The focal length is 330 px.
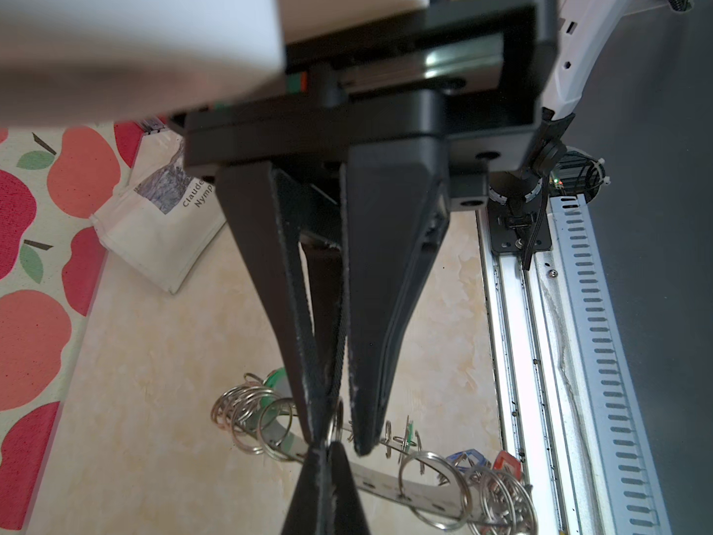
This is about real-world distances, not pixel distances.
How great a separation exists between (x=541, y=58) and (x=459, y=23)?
17 millimetres

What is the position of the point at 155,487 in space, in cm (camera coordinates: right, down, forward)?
(-29.5, 30.1, 45.7)

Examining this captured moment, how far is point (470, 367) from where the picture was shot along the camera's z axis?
0.425m

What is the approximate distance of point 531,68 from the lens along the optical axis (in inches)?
2.80

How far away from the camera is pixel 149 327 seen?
0.555 metres

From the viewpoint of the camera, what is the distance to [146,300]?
1.892 ft

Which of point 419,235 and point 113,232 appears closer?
point 419,235

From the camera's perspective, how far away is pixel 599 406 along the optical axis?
1.265 ft

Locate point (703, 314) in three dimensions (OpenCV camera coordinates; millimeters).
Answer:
(370, 47, 395)

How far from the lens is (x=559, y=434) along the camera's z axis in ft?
1.262

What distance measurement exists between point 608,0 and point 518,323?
0.995 ft

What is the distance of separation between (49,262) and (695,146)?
101.2cm

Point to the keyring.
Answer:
(376,488)

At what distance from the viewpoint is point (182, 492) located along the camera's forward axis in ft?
1.464

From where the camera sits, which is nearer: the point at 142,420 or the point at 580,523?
the point at 580,523

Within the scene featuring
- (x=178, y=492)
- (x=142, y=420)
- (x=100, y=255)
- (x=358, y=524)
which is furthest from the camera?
(x=100, y=255)

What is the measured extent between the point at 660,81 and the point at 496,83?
60.6cm

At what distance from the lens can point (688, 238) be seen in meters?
0.424
